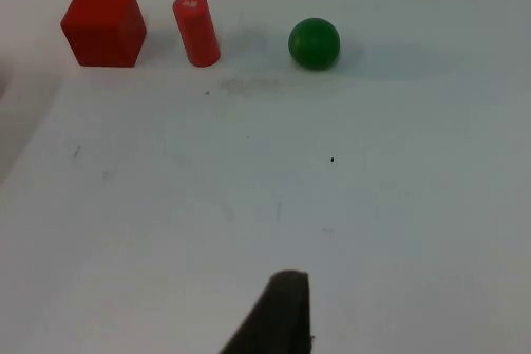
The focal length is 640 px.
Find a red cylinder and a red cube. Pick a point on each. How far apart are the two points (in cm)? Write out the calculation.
Red cylinder: at (191, 7), depth ≈ 53.2 cm
Red cube: at (101, 23), depth ≈ 54.1 cm
Offset in the image plane ≈ 7.7 cm
Depth offset = 54.1 - 53.2 = 0.9 cm
Distance = √(offset in the image plane² + depth offset²) = √(7.7² + 0.9²) = 7.8 cm
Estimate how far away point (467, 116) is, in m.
0.520
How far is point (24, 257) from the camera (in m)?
0.455
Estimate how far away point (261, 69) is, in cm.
56.9
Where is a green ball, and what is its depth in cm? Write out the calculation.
Location: (313, 39)
Edges: (288, 44), (339, 44)
Size in the image = 339 - 288 = 51 px
Real size ≈ 4.3 cm
Depth = focal length · real size / size in the image = 640 · 4.3 / 51 = 54.0 cm
